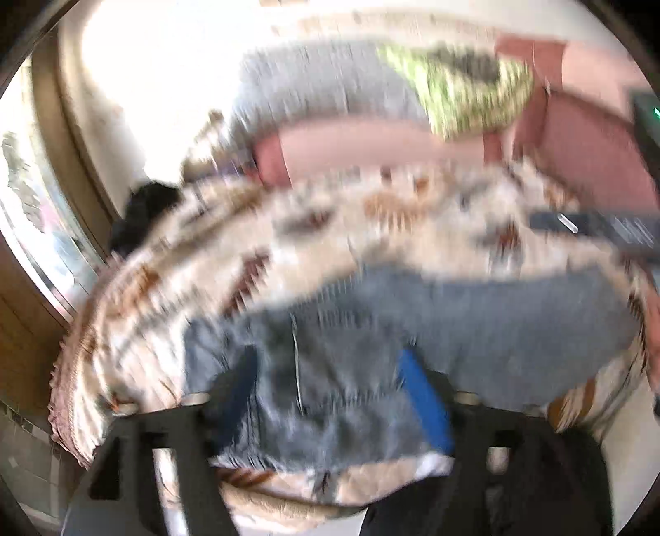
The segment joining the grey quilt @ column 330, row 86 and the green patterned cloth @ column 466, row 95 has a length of 367 millimeters.
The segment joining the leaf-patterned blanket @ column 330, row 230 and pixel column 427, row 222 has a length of 189 millimeters.
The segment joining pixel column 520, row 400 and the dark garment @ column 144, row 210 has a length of 971 millimeters.
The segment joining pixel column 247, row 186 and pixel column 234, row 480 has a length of 713 millimeters.
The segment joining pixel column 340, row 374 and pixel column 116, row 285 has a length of 616 millimeters.
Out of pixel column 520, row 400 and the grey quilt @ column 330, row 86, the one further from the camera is the grey quilt @ column 330, row 86.
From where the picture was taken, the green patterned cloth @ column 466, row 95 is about 446 millimeters away.
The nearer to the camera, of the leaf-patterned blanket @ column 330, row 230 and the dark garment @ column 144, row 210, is the leaf-patterned blanket.
